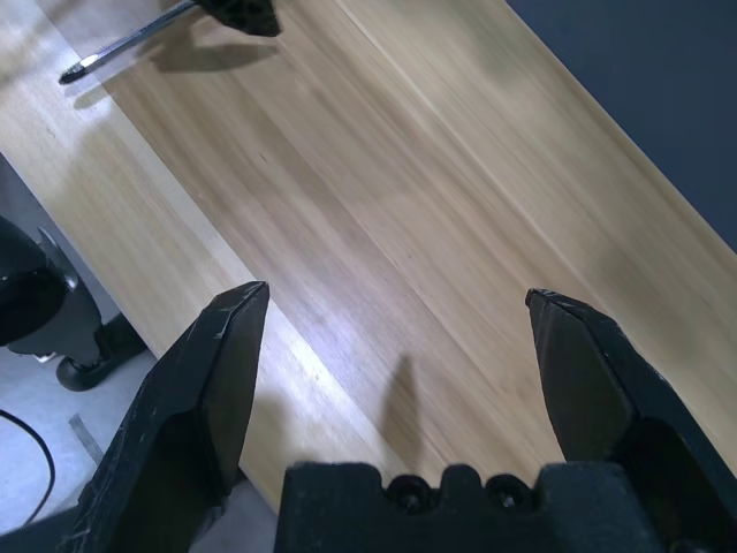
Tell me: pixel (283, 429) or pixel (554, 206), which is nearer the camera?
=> pixel (283, 429)
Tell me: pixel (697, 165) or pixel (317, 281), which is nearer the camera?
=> pixel (317, 281)
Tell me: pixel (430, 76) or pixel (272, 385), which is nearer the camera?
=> pixel (272, 385)
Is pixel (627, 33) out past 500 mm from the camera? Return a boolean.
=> false
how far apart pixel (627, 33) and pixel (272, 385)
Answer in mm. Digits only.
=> 264
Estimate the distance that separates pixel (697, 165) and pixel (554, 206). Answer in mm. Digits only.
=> 89
